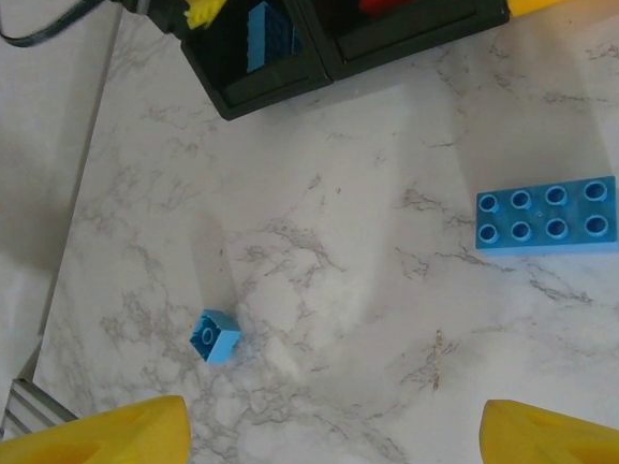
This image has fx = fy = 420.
[request] If I tell someone standing where the camera is to look left of the long blue brick seen at [547, 215] to find the small blue brick seen at [215, 337], is that correct advice?
[reply] Yes
[request] Would a student be correct in claiming the camera is closer to the long blue brick seen at [547, 215] than to the small blue brick seen at [215, 337]?
[reply] Yes
[request] Someone ordered these by distance from the lens, farthest first: the small blue brick seen at [215, 337], then the long blue brick seen at [547, 215]. Is that wrong or correct?
[reply] Correct
[request] If I want to set a napkin beside the long blue brick seen at [547, 215] on the side away from the small blue brick seen at [215, 337], which side of the long blue brick seen at [547, 215] is that in the image, left or right?
[reply] Right
[request] Looking from the bottom of the picture upward, is the long blue brick seen at [547, 215] seen later than the small blue brick seen at [215, 337]?
[reply] Yes
